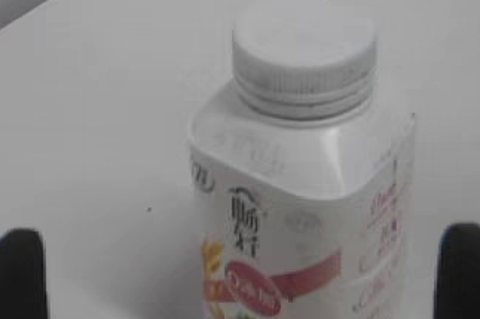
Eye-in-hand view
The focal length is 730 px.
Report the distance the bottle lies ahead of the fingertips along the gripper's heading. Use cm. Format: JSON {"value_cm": 6.6}
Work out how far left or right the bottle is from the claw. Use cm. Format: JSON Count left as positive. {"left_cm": -1.9}
